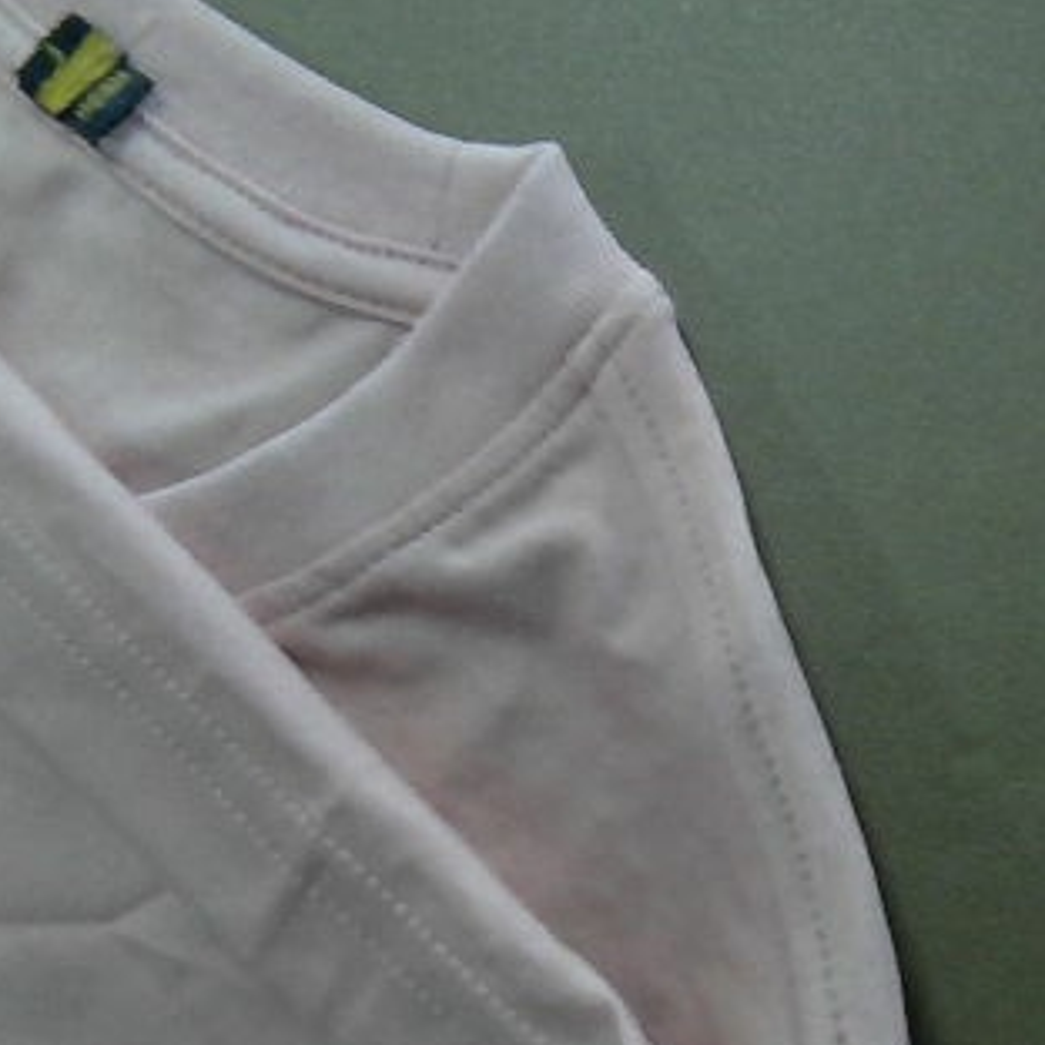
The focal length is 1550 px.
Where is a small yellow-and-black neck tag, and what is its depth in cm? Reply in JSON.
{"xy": [78, 75], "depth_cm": 20.1}
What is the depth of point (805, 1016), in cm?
17.2
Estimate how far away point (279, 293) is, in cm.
19.4
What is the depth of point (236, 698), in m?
0.19
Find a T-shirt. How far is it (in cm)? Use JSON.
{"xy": [256, 993], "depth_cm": 18.9}
